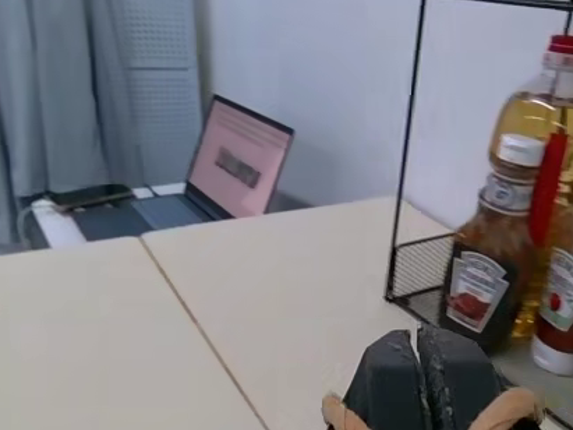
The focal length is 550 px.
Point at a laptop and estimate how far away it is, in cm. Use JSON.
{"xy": [244, 145], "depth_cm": 114.9}
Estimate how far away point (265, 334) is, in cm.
54.4
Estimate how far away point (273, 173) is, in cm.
103.1
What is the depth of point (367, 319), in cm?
58.2
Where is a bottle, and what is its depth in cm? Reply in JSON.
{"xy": [492, 260], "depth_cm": 49.6}
